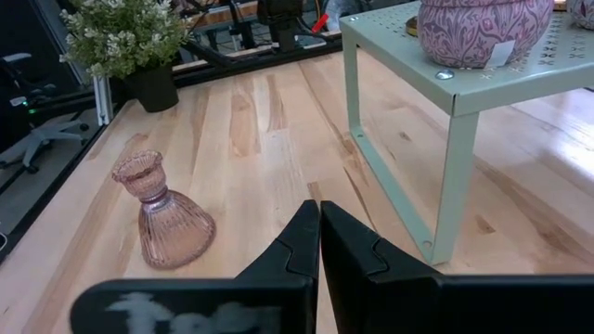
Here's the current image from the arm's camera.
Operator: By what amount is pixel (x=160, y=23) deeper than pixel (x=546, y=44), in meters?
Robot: 0.292 metres.
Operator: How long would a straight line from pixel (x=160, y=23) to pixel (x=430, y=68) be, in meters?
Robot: Estimated: 0.439 metres.
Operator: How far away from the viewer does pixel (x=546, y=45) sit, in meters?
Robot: Approximately 0.170 metres.
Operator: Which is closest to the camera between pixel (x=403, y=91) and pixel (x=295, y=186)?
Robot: Pixel (x=295, y=186) is closest.
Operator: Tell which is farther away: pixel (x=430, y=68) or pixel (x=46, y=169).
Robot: Farther: pixel (x=46, y=169)
